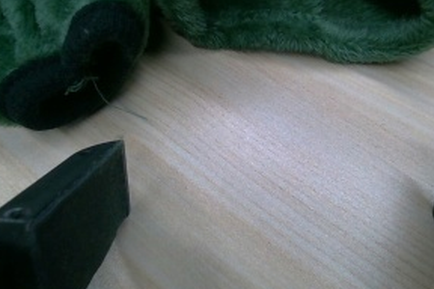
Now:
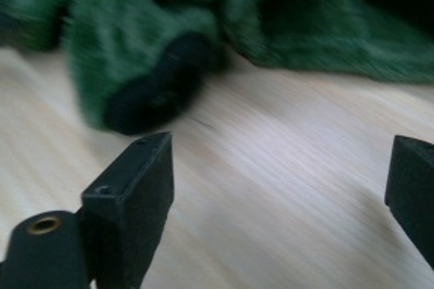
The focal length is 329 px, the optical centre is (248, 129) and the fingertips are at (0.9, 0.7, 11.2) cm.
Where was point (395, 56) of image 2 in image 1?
[351, 34]
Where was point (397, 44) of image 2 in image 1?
[353, 21]
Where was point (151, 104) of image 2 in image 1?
[65, 91]
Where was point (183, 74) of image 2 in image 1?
[101, 53]
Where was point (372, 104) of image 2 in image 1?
[326, 88]
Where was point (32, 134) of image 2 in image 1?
out of view
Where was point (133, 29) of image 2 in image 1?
out of view
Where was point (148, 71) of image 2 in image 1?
[57, 50]
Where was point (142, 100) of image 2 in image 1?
[52, 85]
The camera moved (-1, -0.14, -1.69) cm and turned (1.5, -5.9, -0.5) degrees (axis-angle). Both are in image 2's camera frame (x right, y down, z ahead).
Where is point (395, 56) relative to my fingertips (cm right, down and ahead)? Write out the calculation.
Match in image 1: (351, 34)
Lens distortion: small
Corrected for the turn = (351, 34) rotated by (-1.5, 5.9, 0.5) degrees = (389, 41)
Disparity in y = 41 - 56 = -15 px
Pixels from centre = 41 - 129 = -88 px
Depth = (focal length · move down - pixels from centre · move ahead) / disparity = (329 · (-0.14) - (-88) · (-1.69)) / (-15) = (-46.06 - 148.72) / (-15) = -194.78 / (-15) = 13.0 cm
Right of the camera = (x - centre x) · depth / focal length = (395 - 248) · 13.0 / 329 = 5.8 cm
Down from the camera = (y - centre y) · depth / focal length = (56 - 129) · 13.0 / 329 = -2.9 cm
From the fingertips = (right, down, depth) - fingertips = (5.8, -2.9, 13.0) - (0.9, 0.7, 11.2) = (4.9, -3.6, 1.8) cm
Between the fingers? no
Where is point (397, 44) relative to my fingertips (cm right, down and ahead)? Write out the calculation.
Match in image 1: (353, 21)
Lens distortion: small
Corrected for the turn = (353, 21) rotated by (-1.5, 5.9, 0.5) degrees = (392, 28)
Disparity in y = 28 - 44 = -16 px
Pixels from centre = 28 - 129 = -101 px
Depth = (focal length · move down - pixels from centre · move ahead) / disparity = (329 · (-0.14) - (-101) · (-1.69)) / (-16) = (-46.06 - 170.69) / (-16) = -216.75 / (-16) = 13.5 cm
Right of the camera = (x - centre x) · depth / focal length = (397 - 248) · 13.5 / 329 = 6.1 cm
Down from the camera = (y - centre y) · depth / focal length = (44 - 129) · 13.5 / 329 = -3.5 cm
From the fingertips = (right, down, depth) - fingertips = (6.1, -3.5, 13.5) - (0.9, 0.7, 11.2) = (5.2, -4.2, 2.3) cm
Between the fingers? no
